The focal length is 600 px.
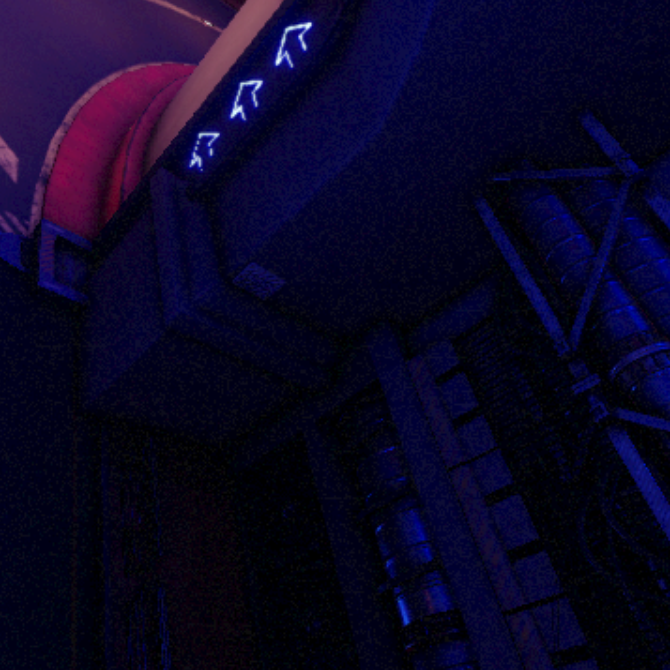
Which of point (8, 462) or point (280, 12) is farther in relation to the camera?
point (280, 12)

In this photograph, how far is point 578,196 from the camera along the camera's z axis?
442 inches

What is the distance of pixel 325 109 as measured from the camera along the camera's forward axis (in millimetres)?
11147

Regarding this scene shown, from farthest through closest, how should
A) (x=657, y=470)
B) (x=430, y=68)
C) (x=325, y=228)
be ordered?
(x=325, y=228)
(x=430, y=68)
(x=657, y=470)

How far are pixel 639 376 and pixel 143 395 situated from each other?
362 inches

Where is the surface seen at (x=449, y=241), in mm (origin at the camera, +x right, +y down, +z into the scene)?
(2084, -1732, 12255)

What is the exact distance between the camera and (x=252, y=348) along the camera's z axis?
1205 cm

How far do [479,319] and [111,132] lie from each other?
1505 cm

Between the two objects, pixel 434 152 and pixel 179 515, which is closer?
pixel 434 152

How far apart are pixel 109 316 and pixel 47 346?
64.8 inches

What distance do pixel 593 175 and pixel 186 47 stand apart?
2842cm

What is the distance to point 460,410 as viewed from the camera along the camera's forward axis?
459 inches

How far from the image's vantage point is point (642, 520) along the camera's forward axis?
9.24m

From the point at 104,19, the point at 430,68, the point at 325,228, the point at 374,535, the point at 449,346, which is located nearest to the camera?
the point at 430,68

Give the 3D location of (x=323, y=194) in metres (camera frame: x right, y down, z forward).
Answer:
(-0.27, -2.34, 10.57)

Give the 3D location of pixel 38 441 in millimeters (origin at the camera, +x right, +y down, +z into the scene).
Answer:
(-6140, 2207, 11483)

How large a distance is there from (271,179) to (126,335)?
4.42m

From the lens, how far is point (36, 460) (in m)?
11.2

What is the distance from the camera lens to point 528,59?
9.78m

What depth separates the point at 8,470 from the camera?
417 inches

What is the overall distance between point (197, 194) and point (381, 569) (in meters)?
8.92

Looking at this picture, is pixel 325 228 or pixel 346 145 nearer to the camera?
pixel 346 145

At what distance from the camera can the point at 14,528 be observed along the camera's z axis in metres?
10.00
